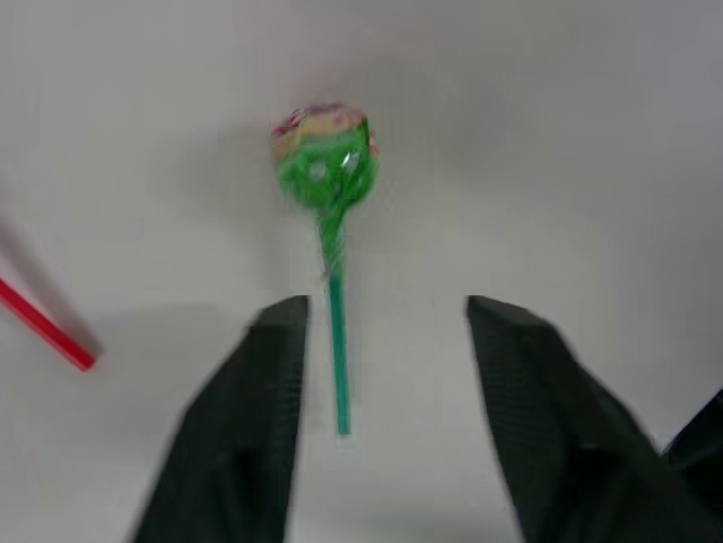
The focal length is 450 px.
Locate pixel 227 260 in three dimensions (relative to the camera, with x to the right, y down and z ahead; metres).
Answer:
(-0.035, -0.003, 0.116)

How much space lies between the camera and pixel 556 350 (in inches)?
2.91

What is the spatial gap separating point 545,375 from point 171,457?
0.191 ft

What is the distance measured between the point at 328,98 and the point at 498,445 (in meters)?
0.087

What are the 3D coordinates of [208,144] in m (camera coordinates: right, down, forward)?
(-0.038, -0.032, 0.109)

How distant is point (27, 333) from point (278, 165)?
80 mm

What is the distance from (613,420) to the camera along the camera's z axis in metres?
0.065

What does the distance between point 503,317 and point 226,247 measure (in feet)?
0.232

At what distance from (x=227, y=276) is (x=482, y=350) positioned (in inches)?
2.62

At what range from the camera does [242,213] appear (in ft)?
0.373

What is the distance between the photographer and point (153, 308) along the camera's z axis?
0.117m

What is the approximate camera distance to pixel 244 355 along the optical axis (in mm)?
77

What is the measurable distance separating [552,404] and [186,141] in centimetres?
9.8

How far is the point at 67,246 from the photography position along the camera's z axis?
4.39 inches

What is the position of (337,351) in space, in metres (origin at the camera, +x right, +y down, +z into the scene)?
(-0.006, 0.020, 0.116)

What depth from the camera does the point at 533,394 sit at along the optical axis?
0.069m

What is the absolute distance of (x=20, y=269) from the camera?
0.365ft

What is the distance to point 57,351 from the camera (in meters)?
0.116
